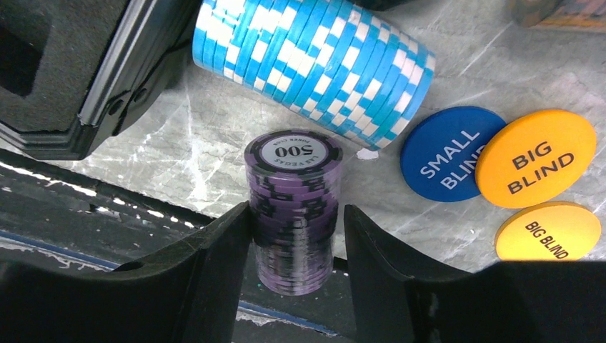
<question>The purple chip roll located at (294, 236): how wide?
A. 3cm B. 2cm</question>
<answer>A</answer>
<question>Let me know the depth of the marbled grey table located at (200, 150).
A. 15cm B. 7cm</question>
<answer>A</answer>
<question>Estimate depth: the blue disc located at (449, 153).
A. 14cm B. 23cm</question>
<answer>A</answer>
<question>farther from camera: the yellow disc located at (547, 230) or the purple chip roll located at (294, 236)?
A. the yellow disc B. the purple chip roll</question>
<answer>A</answer>
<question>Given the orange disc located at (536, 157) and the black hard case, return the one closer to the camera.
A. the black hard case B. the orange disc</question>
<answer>A</answer>
